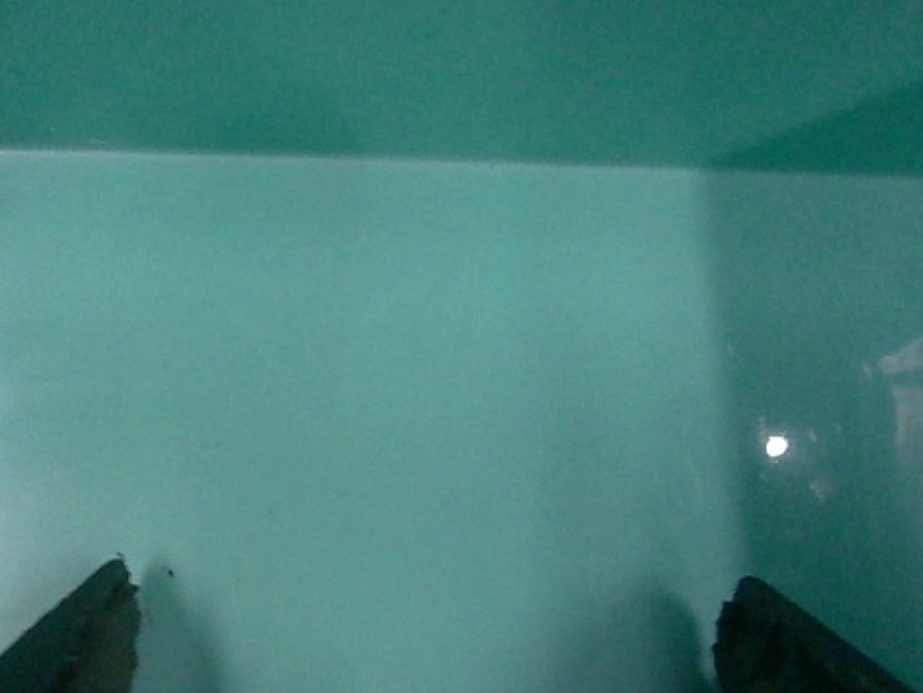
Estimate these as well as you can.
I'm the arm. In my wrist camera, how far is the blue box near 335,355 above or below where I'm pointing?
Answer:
1.9 cm up
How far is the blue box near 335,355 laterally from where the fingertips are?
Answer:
1.1 cm to the left
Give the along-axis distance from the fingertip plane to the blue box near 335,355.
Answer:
about 2.4 cm
